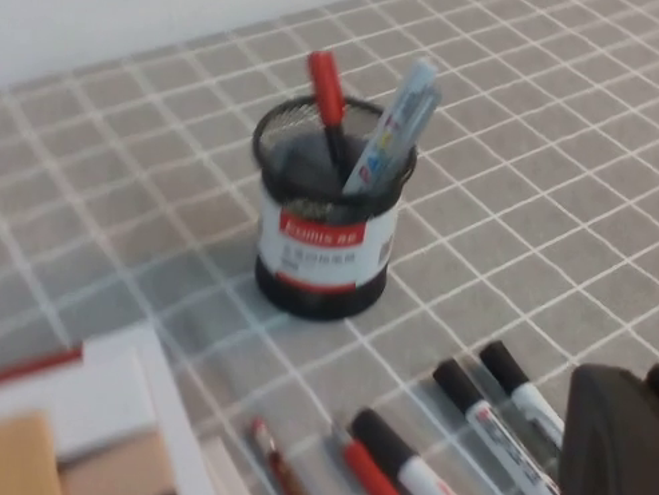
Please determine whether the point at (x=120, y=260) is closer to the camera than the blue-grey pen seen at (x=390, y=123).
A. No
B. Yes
A
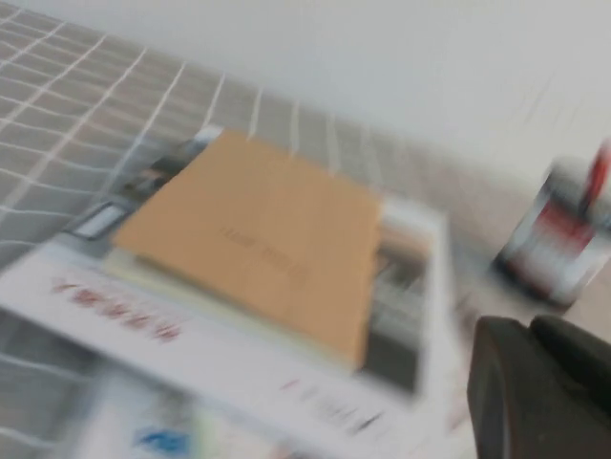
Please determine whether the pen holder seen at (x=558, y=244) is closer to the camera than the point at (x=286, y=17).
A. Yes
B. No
A
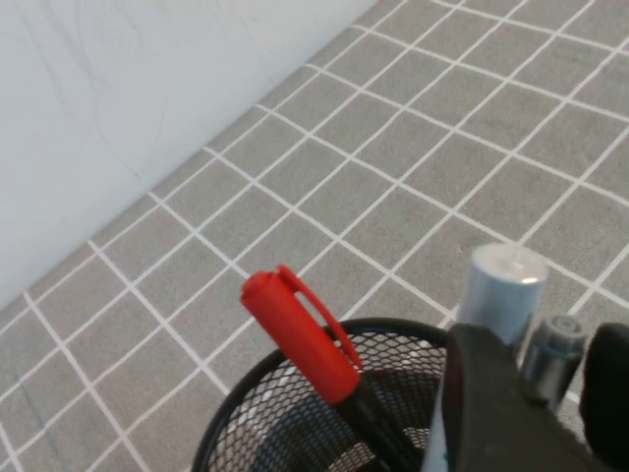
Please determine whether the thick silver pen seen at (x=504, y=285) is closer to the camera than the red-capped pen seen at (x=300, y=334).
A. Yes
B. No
A
